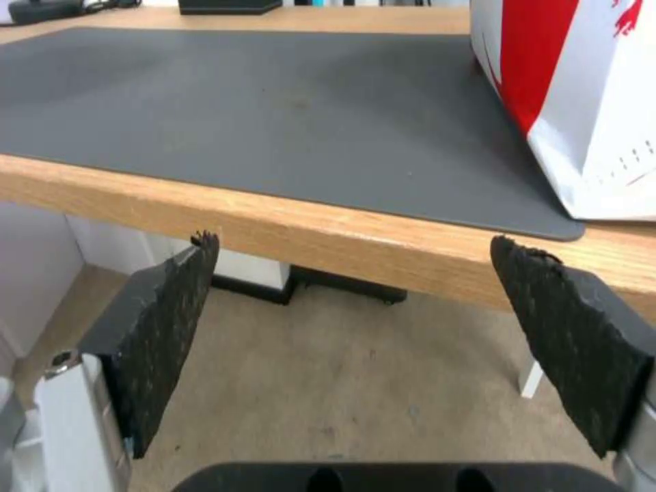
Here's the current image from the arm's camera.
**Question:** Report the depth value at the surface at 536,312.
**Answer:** roughly 0.102 m

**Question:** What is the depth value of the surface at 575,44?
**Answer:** roughly 0.162 m

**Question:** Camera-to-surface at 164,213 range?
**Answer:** roughly 0.228 m

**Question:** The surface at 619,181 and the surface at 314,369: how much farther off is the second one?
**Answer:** roughly 0.925 m

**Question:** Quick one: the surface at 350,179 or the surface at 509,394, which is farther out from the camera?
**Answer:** the surface at 509,394

